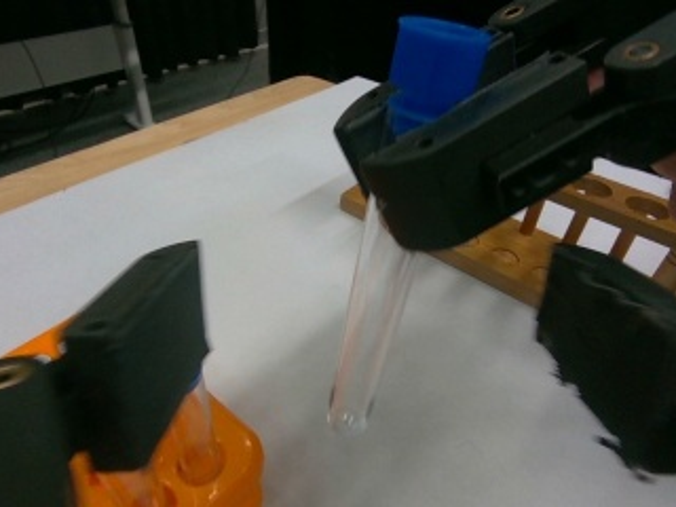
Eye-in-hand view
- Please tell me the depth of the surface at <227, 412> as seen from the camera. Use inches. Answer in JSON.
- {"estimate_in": 7.3}
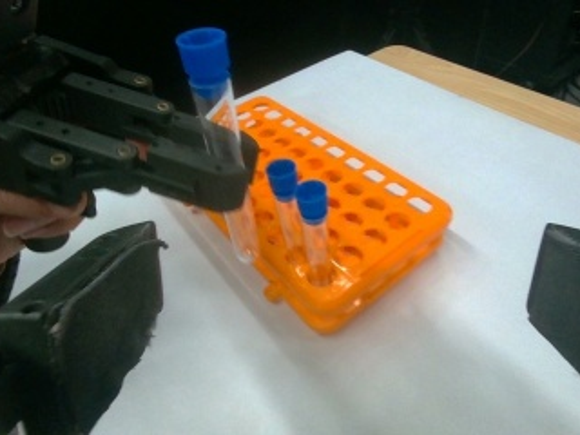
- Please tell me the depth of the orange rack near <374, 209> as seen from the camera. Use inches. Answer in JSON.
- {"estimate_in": 11.3}
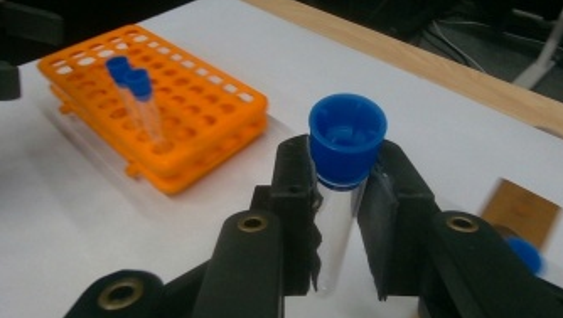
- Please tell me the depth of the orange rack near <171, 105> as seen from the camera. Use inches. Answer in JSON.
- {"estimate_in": 13.5}
